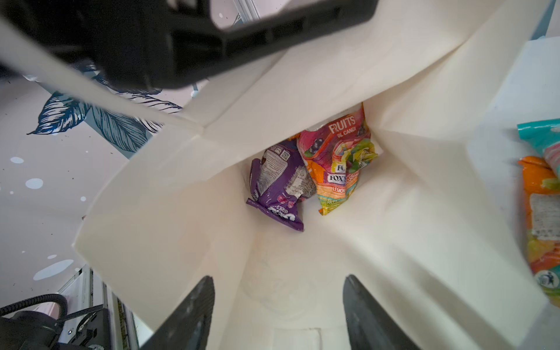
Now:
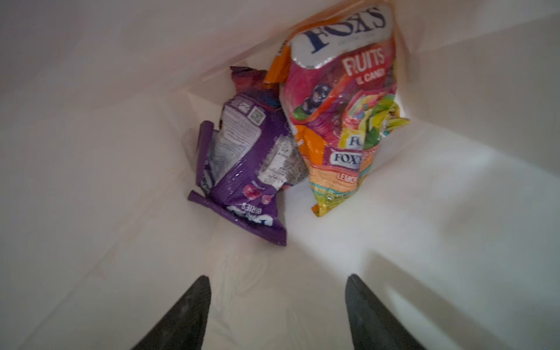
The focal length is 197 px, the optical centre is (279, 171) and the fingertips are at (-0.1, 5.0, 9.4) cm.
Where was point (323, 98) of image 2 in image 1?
[320, 145]
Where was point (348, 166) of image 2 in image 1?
[338, 182]
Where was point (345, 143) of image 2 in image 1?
[334, 169]
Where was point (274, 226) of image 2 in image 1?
[295, 221]
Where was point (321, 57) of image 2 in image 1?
[318, 126]
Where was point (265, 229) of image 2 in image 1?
[290, 222]
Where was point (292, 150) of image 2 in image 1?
[306, 175]
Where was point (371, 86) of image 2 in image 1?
[347, 137]
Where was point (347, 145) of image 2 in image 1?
[336, 170]
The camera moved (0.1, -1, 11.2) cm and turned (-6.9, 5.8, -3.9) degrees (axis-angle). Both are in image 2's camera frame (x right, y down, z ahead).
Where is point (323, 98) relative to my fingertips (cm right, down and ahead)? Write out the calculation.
Match in image 1: (320, 145)
Lens distortion: small
With the camera's turn undone = (320, 145) rotated by (6.9, -5.8, 3.9) degrees = (303, 123)
Shift in y = 123 - 98 = 25 px
Pixels from centre = 123 - 171 = -48 px
Depth = (focal length × move down - pixels from centre × move ahead) / shift = (197 × (-1) - (-48) × 11.2) / 25 = (-197 - (-537.6)) / 25 = 340.6 / 25 = 13.6 cm
Right of the camera ≈ 3.0 cm
Down from the camera ≈ -4.8 cm
From the fingertips = (right, down, depth) - fingertips = (3.0, -4.8, 13.6) - (-0.1, 5.0, 9.4) = (3.1, -9.8, 4.2) cm
Would closing now pinch that exact spot? no
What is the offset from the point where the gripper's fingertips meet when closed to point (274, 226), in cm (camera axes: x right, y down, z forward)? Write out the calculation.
Match in image 1: (295, 221)
Lens distortion: small, but non-square pixels can throw off triangulation
Depth by eye ≈ 17.3 cm
Right of the camera ≈ -0.4 cm
Down from the camera ≈ 4.5 cm
From the fingertips = (right, down, depth) - fingertips = (-0.4, 4.5, 17.3) - (-0.1, 5.0, 9.4) = (-0.3, -0.5, 7.9) cm
Would closing now pinch that exact spot? no
